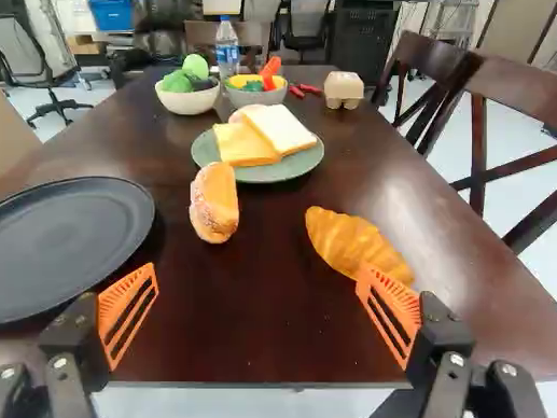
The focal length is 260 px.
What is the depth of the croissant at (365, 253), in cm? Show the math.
Real span ≈ 13.5 cm
Edges: (305, 219), (413, 280)
Span in the image = √((413 - 305)² + (280 - 219)²) = 124 px
Depth = focal length × real span / span in the image = 260 × 13.5 / 124 = 28.3 cm
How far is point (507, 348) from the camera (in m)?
0.23
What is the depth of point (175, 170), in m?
0.47
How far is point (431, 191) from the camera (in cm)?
41.7
